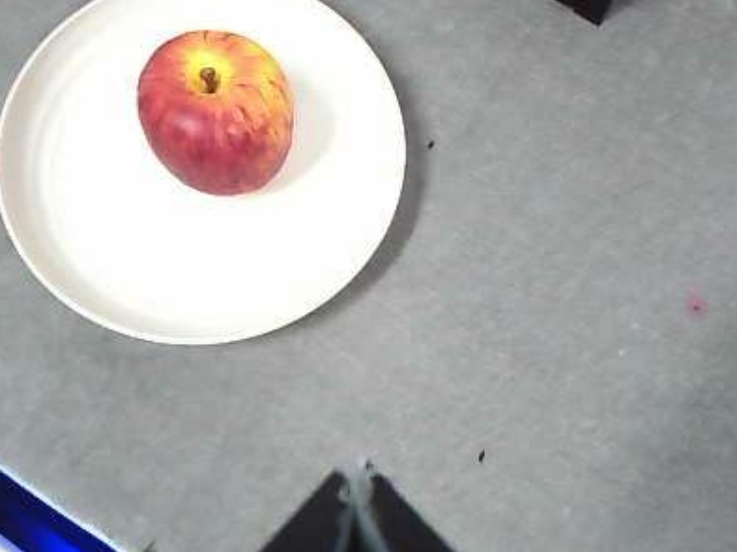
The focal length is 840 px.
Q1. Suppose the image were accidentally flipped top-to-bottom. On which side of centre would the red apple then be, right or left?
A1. left

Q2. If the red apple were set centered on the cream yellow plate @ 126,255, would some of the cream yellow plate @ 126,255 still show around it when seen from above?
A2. yes

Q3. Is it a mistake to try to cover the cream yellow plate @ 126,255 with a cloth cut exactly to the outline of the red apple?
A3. yes

